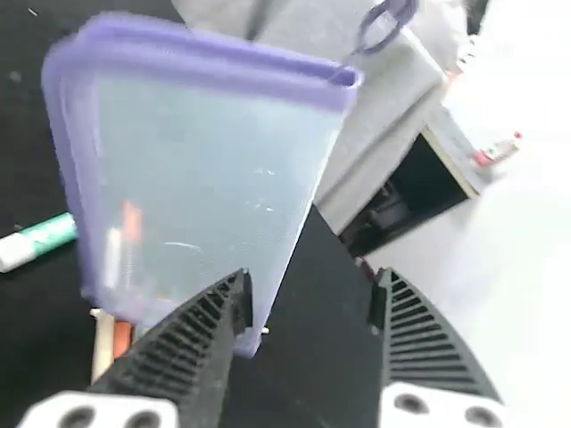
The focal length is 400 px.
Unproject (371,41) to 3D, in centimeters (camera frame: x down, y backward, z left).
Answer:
(-28.3, -68.0, -15.1)

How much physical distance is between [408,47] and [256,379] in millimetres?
567

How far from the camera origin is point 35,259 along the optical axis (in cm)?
28.9

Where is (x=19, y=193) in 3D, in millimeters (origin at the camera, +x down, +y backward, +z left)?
(-12, -306, 197)

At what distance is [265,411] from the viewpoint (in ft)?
1.154

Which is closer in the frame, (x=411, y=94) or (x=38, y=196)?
(x=38, y=196)

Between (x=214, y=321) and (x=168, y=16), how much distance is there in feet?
1.916

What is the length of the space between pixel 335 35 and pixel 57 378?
0.627 meters

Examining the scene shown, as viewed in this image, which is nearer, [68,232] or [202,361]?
[202,361]

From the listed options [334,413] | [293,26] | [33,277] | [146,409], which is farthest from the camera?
[293,26]

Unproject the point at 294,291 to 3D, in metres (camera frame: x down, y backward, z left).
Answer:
(0.091, -0.456, -0.015)

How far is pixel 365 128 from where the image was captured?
73.8 cm

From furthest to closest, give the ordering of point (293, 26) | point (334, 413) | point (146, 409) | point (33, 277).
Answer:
point (293, 26), point (334, 413), point (33, 277), point (146, 409)

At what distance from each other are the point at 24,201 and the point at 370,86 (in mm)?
574

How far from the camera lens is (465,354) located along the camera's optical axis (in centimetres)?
9.1

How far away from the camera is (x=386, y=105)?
2.348 feet

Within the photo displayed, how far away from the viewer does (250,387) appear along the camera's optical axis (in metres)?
0.354

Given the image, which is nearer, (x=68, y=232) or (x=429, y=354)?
(x=429, y=354)

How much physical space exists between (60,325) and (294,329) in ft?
0.743

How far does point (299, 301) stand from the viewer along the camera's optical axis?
453 mm

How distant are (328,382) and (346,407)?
30mm

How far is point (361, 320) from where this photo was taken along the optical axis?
1.674ft

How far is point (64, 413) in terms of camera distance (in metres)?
0.071
